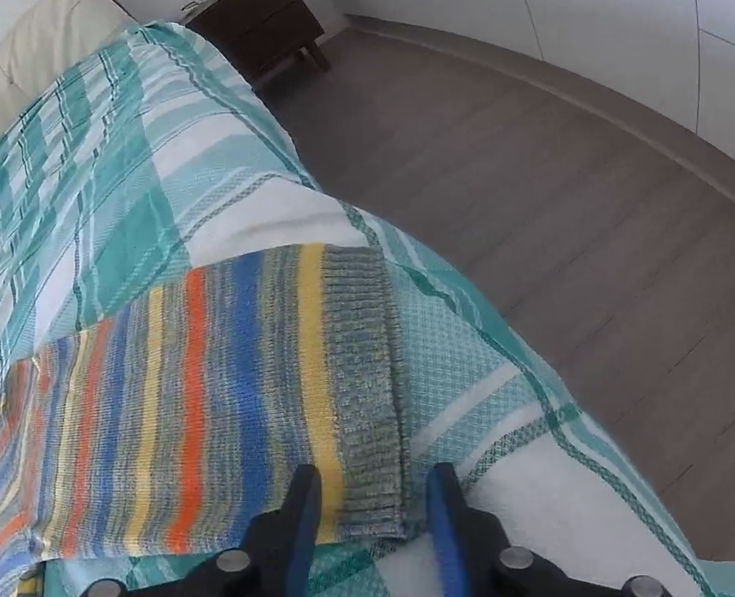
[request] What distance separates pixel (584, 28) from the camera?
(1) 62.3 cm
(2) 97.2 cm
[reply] 1
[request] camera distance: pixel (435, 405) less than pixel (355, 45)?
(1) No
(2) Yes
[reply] 2
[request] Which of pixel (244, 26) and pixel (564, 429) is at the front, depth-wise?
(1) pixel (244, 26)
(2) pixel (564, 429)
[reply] 2
